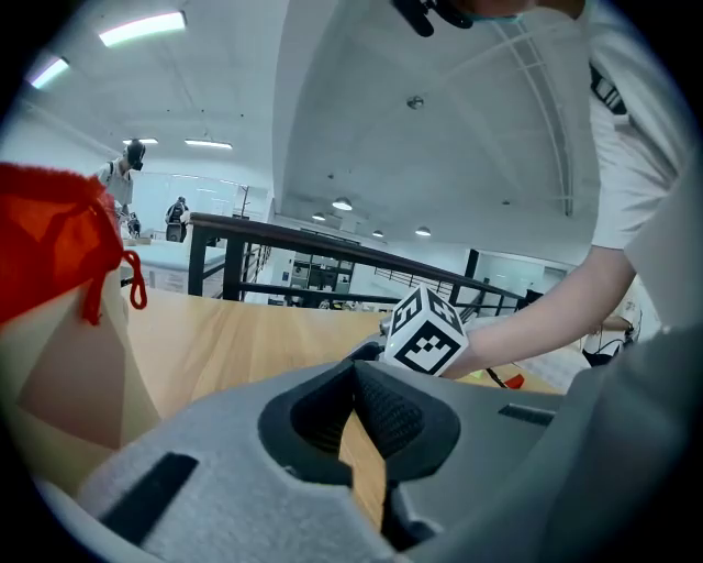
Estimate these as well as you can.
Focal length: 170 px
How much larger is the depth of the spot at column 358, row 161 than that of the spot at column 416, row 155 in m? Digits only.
0.63
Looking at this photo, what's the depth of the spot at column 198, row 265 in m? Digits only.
0.49
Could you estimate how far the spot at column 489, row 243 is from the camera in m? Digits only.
4.08
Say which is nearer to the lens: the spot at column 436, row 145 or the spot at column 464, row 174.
spot at column 436, row 145
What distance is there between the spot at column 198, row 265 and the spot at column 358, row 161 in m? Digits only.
4.19
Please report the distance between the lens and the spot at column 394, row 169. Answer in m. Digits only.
3.58
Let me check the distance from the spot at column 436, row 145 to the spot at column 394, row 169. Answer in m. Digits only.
1.27
